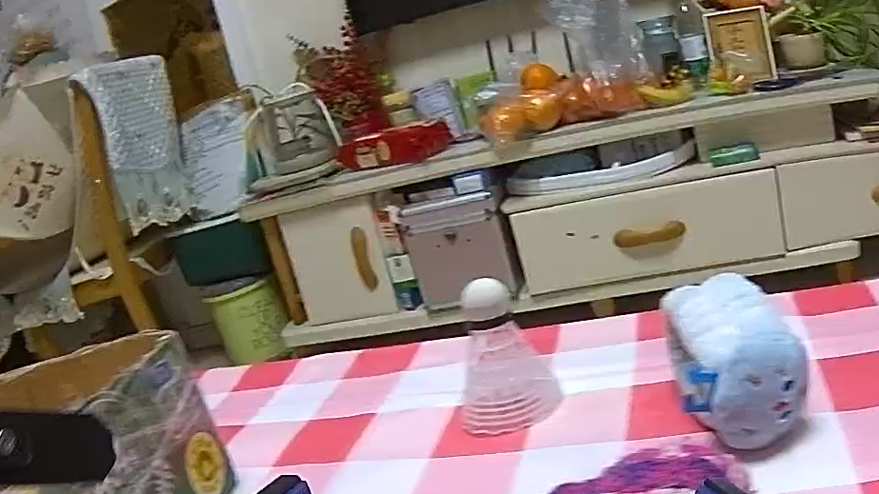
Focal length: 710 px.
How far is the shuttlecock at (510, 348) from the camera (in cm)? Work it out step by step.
Physical span ≈ 7.5 cm
Edges: (510, 295), (510, 432)
Apparent span = 432 − 295 = 137 px
Depth = focal length × physical span ÷ apparent span = 710 × 7.5 ÷ 137 = 38.9 cm
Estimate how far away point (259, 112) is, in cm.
159.8
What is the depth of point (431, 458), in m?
0.38
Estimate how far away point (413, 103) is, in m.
1.55
